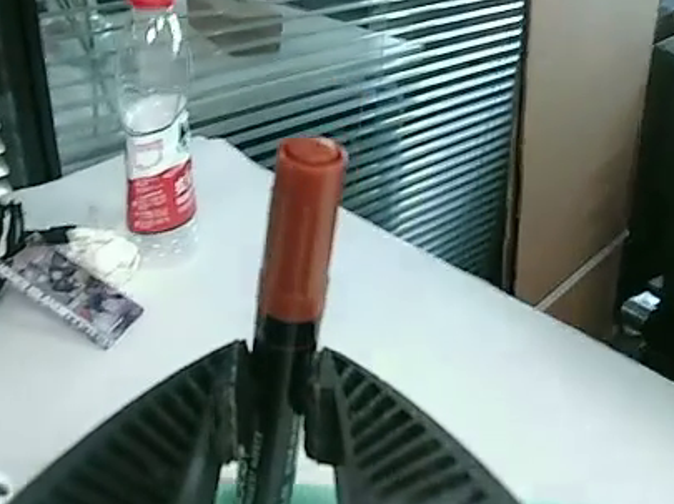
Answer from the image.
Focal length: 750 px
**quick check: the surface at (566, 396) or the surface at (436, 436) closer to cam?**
It's the surface at (436, 436).

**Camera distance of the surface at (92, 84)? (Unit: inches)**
That's 29.3 inches.

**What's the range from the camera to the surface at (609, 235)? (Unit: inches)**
It's about 56.7 inches away.

